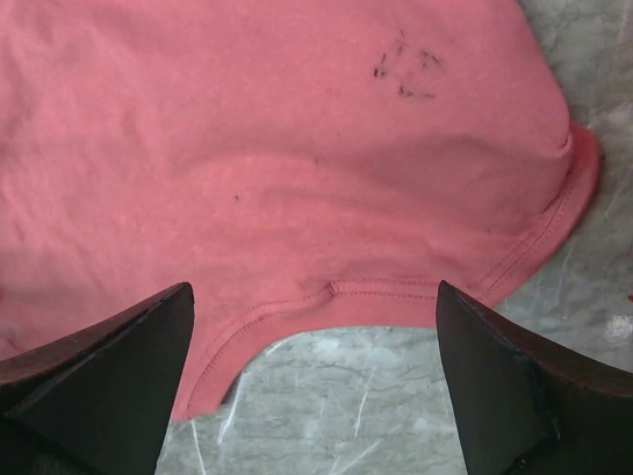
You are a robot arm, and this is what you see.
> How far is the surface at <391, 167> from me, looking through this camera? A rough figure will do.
That's 22 centimetres.
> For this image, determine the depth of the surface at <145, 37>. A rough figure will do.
Around 25 centimetres.
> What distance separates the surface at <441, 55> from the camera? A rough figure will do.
I'd say 19 centimetres.
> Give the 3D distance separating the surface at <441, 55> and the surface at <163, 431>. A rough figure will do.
Just about 17 centimetres.
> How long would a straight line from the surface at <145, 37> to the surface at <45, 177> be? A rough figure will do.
They're about 12 centimetres apart.
